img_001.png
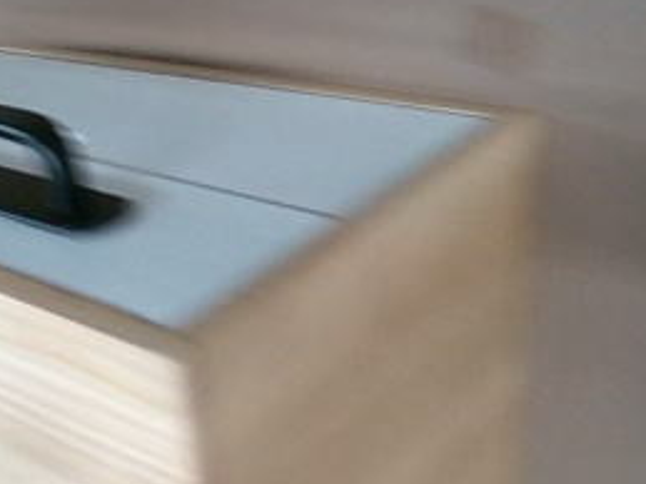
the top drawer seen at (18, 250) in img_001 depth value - 307 millimeters
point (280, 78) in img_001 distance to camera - 454 millimeters
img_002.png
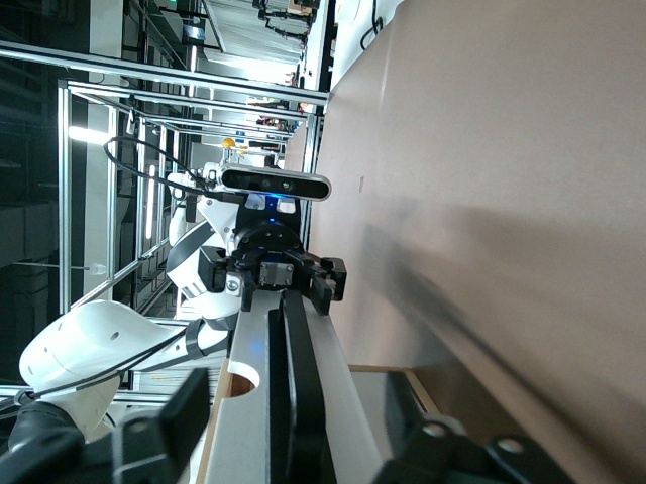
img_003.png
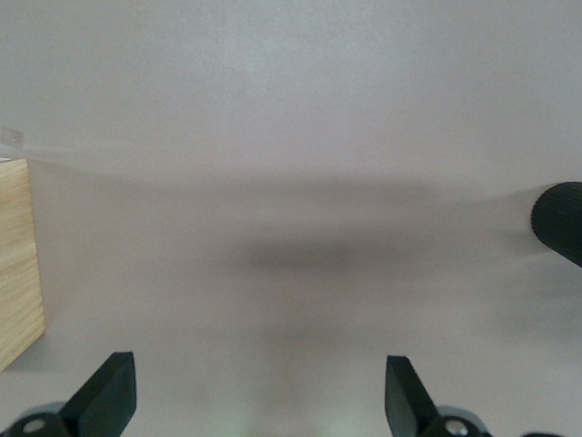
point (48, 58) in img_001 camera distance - 520 millimeters
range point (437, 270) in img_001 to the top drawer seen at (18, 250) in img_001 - 148 millimeters
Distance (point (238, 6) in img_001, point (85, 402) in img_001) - 233 millimeters
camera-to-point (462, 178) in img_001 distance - 356 millimeters
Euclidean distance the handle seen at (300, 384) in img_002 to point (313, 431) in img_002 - 25 millimeters
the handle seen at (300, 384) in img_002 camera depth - 191 millimeters
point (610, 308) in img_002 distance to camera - 195 millimeters
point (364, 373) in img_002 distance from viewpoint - 415 millimeters
